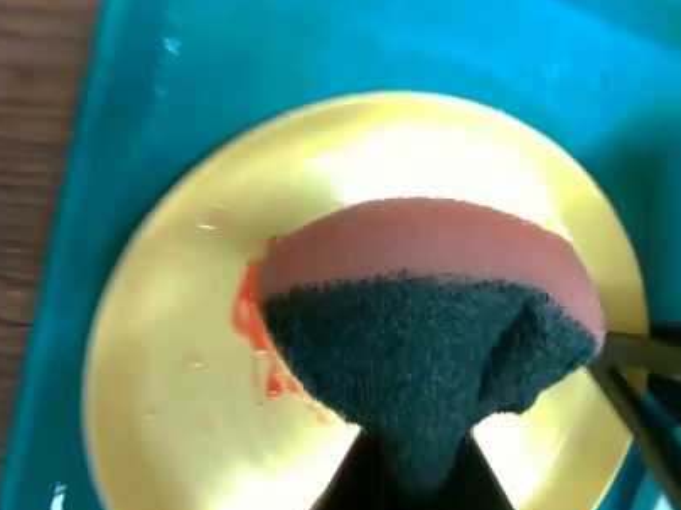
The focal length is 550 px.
[request] Find the real distance, not the image one, between the sponge @ (x=420, y=322) and the spot at pixel (x=602, y=482).
1: 0.188 metres
2: 0.375 metres
3: 0.747 metres
[reply] 1
[request] So is the sponge @ (x=420, y=322) further from the camera than 0.13 metres, would you say?
1: No
2: Yes
[reply] 1
[request] quick check: the spot at pixel (x=118, y=58) or the spot at pixel (x=284, y=485) closer to cam?
1: the spot at pixel (x=118, y=58)
2: the spot at pixel (x=284, y=485)
[reply] 1
